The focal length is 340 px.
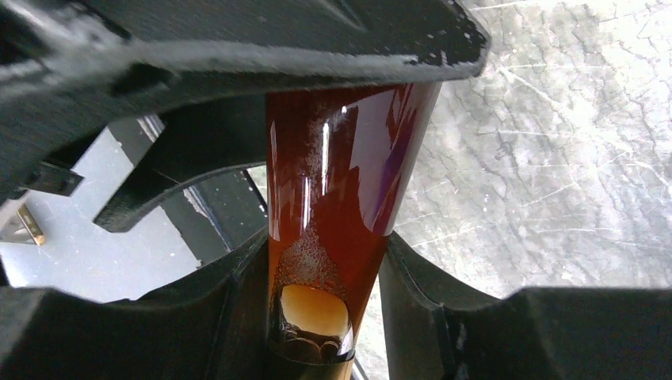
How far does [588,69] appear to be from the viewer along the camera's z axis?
0.20 meters

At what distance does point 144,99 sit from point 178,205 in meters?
0.32

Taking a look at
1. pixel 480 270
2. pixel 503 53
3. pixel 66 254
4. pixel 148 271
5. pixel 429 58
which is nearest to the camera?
pixel 429 58

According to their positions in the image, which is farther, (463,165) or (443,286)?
(463,165)

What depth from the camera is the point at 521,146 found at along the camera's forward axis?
0.23m

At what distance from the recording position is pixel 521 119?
0.717 ft

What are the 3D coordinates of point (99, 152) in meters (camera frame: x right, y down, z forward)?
(-0.248, -0.037, 0.349)

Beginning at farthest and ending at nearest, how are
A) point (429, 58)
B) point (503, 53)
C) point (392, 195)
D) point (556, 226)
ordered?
point (556, 226) > point (503, 53) > point (392, 195) > point (429, 58)

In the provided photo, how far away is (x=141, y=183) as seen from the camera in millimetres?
143

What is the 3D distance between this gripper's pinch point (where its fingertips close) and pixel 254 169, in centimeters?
17.0

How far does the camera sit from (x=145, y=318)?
0.05 m

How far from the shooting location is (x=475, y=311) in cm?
4.2

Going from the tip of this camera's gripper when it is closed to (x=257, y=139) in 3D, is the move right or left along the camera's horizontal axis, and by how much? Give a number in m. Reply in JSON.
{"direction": "left", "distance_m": 0.033}

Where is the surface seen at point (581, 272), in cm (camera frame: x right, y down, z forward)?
(17.5, 6.2, 24.9)

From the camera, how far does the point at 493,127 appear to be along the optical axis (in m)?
0.23

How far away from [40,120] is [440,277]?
8.6 cm

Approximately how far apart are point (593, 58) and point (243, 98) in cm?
19.4

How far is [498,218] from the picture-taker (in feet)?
0.82

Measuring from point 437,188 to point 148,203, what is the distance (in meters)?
0.19

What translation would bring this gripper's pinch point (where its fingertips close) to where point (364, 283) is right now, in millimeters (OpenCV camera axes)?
(13, 13, -34)

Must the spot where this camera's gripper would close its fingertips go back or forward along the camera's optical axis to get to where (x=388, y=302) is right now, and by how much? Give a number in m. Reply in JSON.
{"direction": "back", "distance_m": 0.039}

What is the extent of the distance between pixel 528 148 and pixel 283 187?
18.6 cm

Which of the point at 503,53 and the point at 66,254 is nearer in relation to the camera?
the point at 503,53

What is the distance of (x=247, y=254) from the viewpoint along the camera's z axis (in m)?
0.11

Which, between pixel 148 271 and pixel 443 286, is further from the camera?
pixel 148 271

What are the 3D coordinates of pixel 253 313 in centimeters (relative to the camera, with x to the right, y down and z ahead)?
(-2.6, 3.6, 10.0)
